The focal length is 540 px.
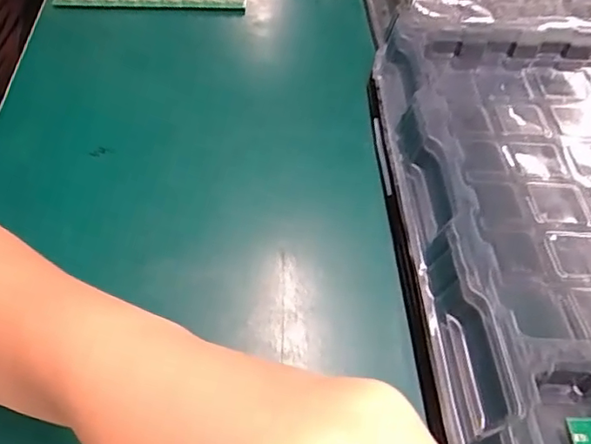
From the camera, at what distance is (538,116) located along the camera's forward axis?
0.418 meters

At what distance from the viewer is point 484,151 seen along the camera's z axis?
382 mm

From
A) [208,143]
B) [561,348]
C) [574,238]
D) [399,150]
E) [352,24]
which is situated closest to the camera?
[561,348]

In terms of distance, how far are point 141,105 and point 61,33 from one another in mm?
114

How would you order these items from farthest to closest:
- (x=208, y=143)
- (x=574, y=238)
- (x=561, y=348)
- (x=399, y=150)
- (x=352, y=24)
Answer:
(x=352, y=24) → (x=208, y=143) → (x=399, y=150) → (x=574, y=238) → (x=561, y=348)

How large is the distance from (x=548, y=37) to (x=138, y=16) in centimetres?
36.5

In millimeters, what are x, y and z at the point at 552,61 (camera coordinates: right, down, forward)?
(192, -123, 456)

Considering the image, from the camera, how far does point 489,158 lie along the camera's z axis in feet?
1.243

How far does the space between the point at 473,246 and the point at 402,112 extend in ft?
0.431

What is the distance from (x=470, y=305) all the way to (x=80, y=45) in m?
0.437

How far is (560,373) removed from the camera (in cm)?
27.6

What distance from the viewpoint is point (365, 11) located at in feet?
1.817

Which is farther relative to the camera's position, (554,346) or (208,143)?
(208,143)

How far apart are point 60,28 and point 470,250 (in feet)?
1.462

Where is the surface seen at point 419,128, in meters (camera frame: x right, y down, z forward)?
(0.078, -0.061, 0.370)

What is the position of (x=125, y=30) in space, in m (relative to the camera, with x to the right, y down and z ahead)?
(-0.174, -0.195, 0.531)

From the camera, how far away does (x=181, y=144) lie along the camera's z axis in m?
0.493

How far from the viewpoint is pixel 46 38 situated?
50.9cm

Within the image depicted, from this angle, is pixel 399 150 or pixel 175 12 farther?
pixel 175 12

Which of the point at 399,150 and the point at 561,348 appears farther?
the point at 399,150

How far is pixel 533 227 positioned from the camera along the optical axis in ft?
1.153

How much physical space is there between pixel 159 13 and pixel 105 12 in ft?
0.182

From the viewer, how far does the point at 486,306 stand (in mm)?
286
